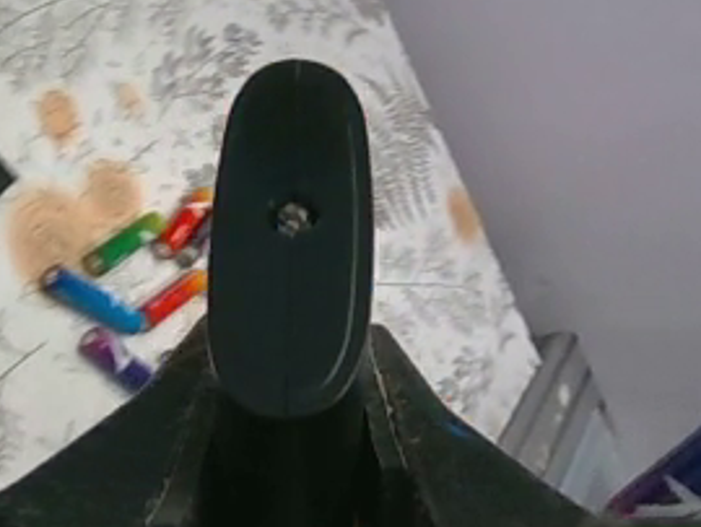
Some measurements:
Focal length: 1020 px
In this image, the depth of the surface at 289,310 is roughly 86 mm.
A straight line from the surface at 289,310 to the surface at 595,263 would be 682 mm long.
Between the surface at 419,247 and the surface at 590,196, the one closer to the camera is the surface at 419,247.
Comparing the surface at 538,232 with the surface at 421,502, the object at greater depth is the surface at 538,232.
Along the camera's viewing axis, the surface at 437,367 is 600 mm out.
